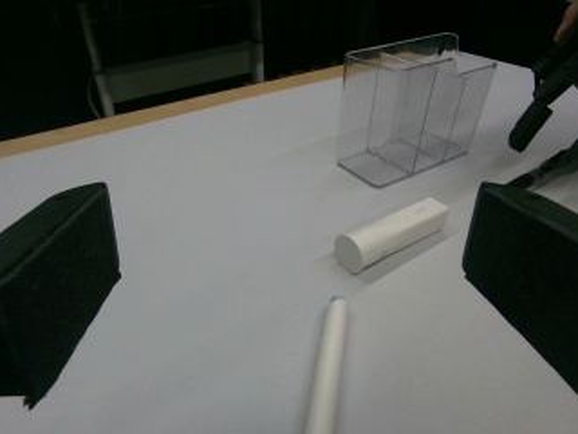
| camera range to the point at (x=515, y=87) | 0.559 m |
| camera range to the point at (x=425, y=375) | 0.207 m |
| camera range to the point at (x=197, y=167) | 0.385 m |
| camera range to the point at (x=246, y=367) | 0.208 m |
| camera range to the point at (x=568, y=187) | 0.354 m |
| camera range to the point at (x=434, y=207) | 0.294 m |
